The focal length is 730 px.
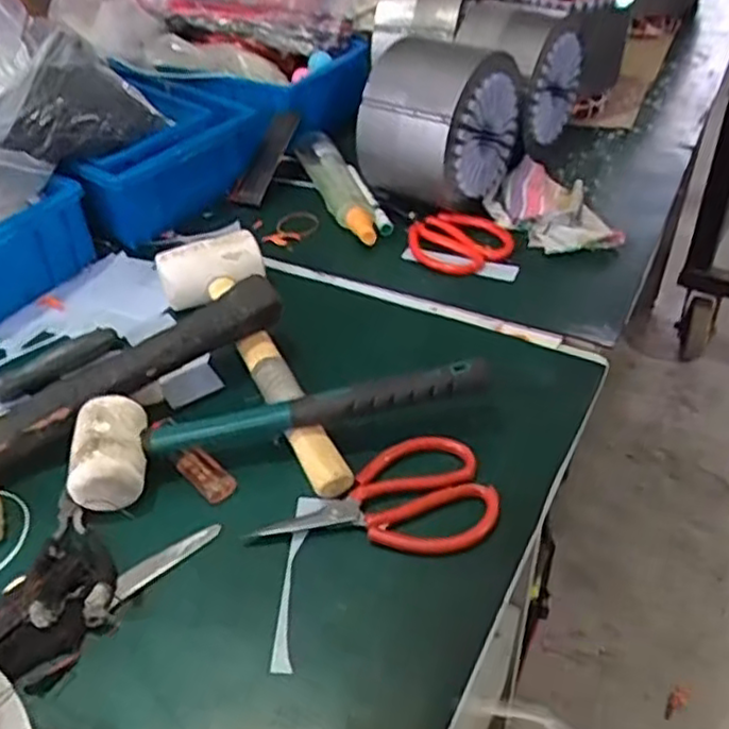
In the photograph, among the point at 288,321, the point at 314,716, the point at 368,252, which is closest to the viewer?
the point at 314,716

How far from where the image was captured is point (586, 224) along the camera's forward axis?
0.710 metres

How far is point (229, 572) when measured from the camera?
0.452 meters

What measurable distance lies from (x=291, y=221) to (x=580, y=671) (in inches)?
33.41

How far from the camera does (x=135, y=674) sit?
0.404m

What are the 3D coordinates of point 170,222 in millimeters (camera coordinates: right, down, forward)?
(-195, -142, 733)

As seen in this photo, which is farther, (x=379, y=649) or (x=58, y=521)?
(x=58, y=521)

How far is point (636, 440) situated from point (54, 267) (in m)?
1.248

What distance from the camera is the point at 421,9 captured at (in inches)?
33.52

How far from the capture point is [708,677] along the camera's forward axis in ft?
3.693

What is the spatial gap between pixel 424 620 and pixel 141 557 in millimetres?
181

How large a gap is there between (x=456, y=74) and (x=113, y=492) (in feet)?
1.602

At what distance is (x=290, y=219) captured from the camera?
29.10 inches

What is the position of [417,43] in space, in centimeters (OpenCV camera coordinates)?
(4.8, -29.4, 66.8)

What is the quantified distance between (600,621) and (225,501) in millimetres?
923

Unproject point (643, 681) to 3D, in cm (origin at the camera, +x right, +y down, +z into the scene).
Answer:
(42.9, 48.8, 112.6)

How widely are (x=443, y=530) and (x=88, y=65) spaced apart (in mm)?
524

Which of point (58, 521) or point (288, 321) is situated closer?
point (58, 521)

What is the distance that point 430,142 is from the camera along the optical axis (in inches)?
26.09

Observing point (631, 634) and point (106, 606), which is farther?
point (631, 634)

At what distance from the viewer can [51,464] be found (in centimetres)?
50.4

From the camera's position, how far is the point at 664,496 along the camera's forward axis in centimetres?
142.7

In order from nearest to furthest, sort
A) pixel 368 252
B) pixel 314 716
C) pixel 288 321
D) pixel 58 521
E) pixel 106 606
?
1. pixel 314 716
2. pixel 106 606
3. pixel 58 521
4. pixel 288 321
5. pixel 368 252
